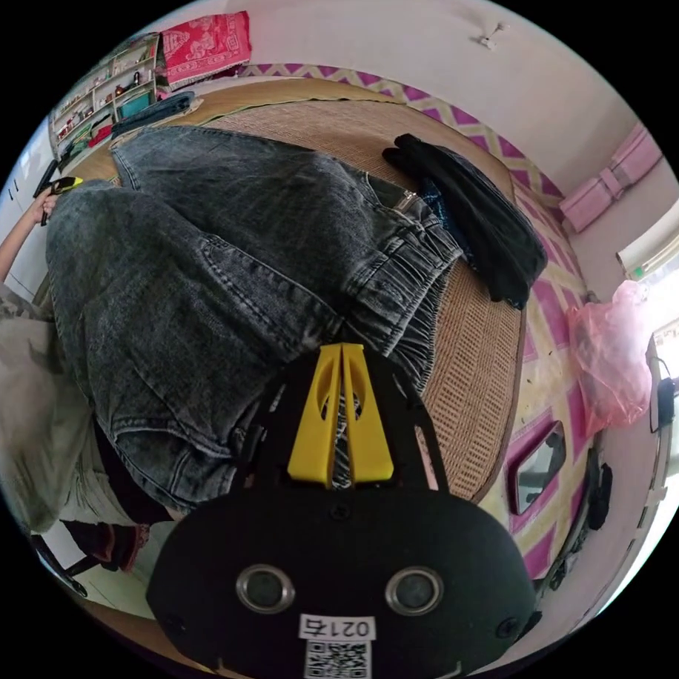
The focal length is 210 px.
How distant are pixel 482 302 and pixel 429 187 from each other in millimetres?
221

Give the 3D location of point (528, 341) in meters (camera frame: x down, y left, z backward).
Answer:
(-0.001, -0.347, -0.291)

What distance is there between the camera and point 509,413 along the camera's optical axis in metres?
0.230

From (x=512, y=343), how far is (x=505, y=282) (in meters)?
0.100

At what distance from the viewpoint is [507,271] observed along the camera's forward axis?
0.261 metres

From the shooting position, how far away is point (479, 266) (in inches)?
11.22

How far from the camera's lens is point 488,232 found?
26.0 cm

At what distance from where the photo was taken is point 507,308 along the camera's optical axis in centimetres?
29.3

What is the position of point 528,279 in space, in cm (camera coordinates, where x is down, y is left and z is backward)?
(-10.2, -30.5, -24.9)

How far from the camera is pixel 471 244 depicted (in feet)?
0.913

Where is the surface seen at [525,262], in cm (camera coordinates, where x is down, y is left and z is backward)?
(-13.4, -30.9, -25.3)

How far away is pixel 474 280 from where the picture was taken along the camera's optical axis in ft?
0.959

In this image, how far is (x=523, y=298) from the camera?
0.852 ft

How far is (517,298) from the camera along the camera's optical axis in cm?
26.6

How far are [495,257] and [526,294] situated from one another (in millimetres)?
80
